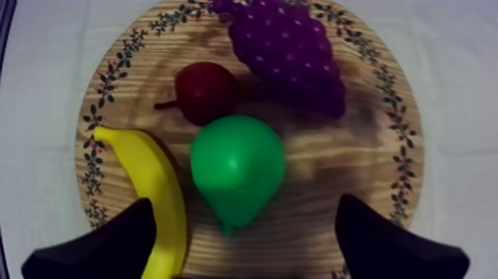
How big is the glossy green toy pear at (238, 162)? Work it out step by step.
Actual size ~ 6.5 cm
Opposite edges: (214, 121), (263, 205)
Size in pixels = sqrt((263 - 214)**2 + (205 - 121)**2) = 97 px
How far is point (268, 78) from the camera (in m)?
0.206
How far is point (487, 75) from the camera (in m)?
0.246
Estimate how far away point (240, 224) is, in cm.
20.2
